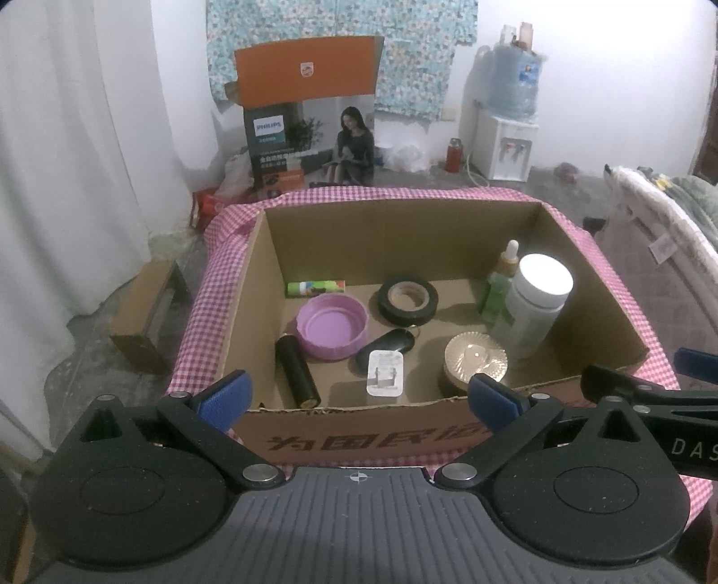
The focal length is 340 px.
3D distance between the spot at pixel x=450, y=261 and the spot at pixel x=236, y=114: 1.58 m
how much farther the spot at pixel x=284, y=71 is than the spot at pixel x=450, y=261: 0.45 m
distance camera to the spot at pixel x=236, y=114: 1.45 m
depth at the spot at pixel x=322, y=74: 0.85 m
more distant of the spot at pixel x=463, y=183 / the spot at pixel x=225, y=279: The spot at pixel x=463, y=183
